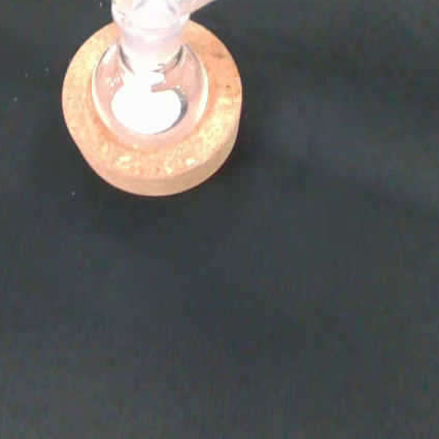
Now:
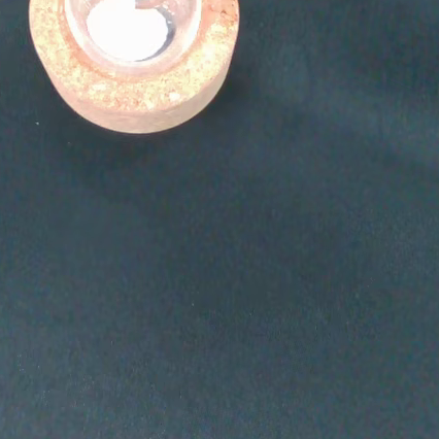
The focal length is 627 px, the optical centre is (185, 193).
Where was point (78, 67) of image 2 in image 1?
[106, 143]
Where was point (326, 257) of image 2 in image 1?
[339, 295]
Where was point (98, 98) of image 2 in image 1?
[124, 168]
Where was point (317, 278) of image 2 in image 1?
[333, 315]
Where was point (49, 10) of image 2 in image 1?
[79, 98]
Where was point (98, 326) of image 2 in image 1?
[136, 370]
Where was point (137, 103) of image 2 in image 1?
[158, 170]
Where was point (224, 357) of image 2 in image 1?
[252, 393]
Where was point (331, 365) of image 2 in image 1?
[352, 395]
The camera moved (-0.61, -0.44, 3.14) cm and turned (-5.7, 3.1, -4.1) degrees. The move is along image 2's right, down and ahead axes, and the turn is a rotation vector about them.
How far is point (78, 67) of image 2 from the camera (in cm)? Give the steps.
Match in image 1: (106, 143)
Lens distortion: small
Without the rotation = (106, 143) rotated by (5.7, -3.1, 4.1) degrees = (76, 72)
Parallax in y = 72 − 67 = 5 px, too small to triangulate
Depth by eye ≈ 23.2 cm
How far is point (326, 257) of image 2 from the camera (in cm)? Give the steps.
Match in image 1: (339, 295)
Lens distortion: small
Without the rotation = (339, 295) rotated by (5.7, -3.1, 4.1) degrees = (297, 240)
Parallax in x = 297 − 326 = -29 px
Pixels from centre = 297 − 185 = 112 px
Depth = (focal length × move right − pixels from centre × move ahead) ÷ parallax = (627 × (-0.61) − 112 × 3.14) ÷ (-29) = (-382.47 − 351.68) ÷ (-29) = -734.15 ÷ (-29) = 25.3 cm
